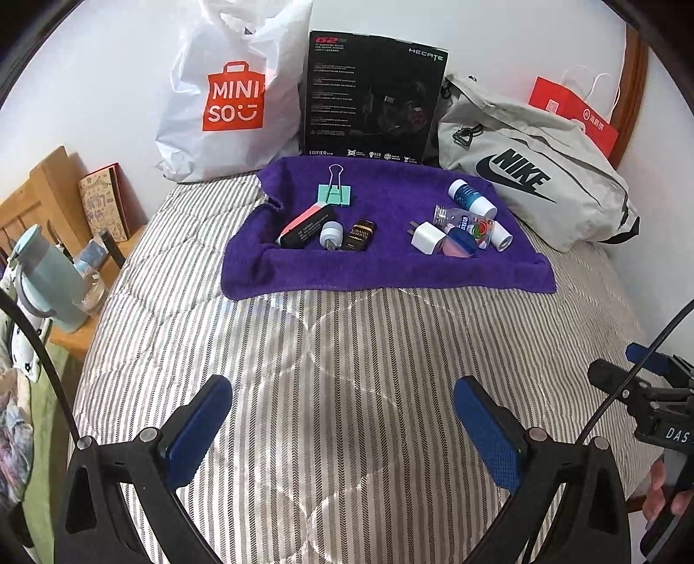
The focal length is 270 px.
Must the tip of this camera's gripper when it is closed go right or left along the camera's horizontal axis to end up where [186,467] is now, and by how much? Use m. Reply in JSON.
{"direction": "left", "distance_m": 0.050}

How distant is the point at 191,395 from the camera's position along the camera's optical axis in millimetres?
183

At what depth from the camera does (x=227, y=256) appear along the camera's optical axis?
0.700 ft

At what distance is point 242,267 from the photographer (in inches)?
8.62

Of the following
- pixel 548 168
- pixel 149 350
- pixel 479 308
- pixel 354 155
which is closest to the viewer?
pixel 149 350

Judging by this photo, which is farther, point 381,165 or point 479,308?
point 381,165

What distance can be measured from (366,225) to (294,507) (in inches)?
11.05

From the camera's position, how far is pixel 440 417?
0.621 ft

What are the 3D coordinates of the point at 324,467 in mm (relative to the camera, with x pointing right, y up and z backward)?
(-13, -117, -162)

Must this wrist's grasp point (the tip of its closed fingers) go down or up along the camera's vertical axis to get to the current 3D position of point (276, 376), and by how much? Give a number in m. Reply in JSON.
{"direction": "down", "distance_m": 0.025}

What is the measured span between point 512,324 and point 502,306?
0.077ft

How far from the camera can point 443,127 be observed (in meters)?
0.375

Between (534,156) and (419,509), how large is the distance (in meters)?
0.476

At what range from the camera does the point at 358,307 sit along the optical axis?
0.811 feet

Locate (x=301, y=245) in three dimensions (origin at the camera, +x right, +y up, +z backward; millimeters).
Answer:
(-44, 59, -274)

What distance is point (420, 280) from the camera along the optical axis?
256mm

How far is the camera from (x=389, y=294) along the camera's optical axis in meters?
0.259

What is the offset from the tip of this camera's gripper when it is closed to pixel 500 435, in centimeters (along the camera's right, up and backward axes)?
(5.2, -0.9, 6.3)

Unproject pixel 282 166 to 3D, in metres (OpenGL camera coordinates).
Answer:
(-0.085, 0.188, -0.332)

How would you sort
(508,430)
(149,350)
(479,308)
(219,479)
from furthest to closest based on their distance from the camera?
1. (479,308)
2. (149,350)
3. (219,479)
4. (508,430)

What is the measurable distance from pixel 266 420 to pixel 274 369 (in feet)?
0.139

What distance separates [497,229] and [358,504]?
1.111ft

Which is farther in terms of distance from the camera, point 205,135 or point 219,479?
point 205,135

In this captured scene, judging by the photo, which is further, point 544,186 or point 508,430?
point 544,186

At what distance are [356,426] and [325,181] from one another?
31.8cm

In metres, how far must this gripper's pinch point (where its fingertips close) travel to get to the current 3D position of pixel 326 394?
0.077

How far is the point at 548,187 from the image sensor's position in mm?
293
